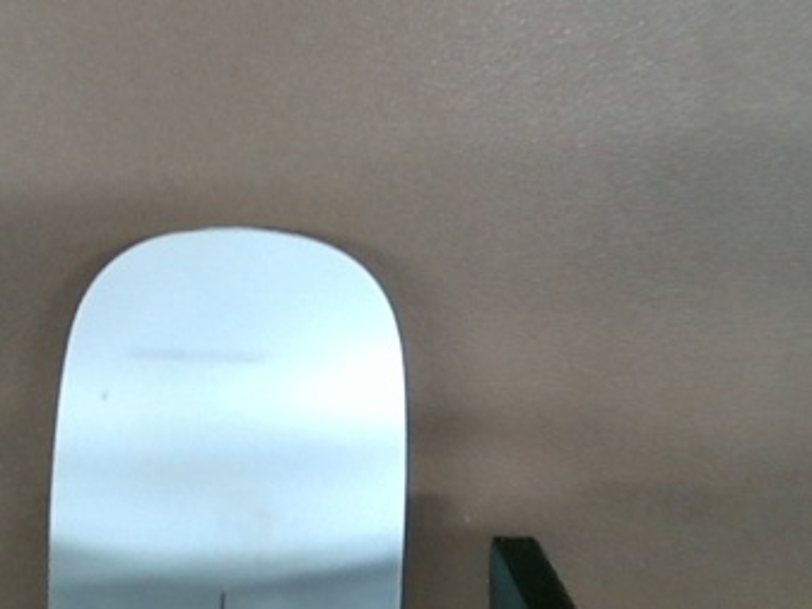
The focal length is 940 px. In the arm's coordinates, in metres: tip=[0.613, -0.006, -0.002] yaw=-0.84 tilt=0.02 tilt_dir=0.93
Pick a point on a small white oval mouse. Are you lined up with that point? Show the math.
Small white oval mouse: at (230, 417)
Going straight down, the gripper lands at: (218, 558)
Gap right in the picture ≈ 0.003 m
Gap up in the picture ≈ 0.028 m
Picture right, in the arm's axes = (cos(yaw), sin(yaw)) = (cos(-0.84), sin(-0.84)) = (0.667, -0.745)
Picture up, in the arm's axes = (-sin(yaw), cos(yaw)) = (0.745, 0.667)
Move = gap right × picture right + gap up × picture up = 0.003 × (0.667, -0.745) + 0.028 × (0.745, 0.667) = (0.023, 0.016) m
New position = tip + move = (0.613, -0.006) + (0.023, 0.016) = (0.636, 0.010) m
Length of the move = √(0.023² + 0.016²) = 0.028 m
Lined up (within 0.02 m)? 0.028 ≥ 0.02, so no
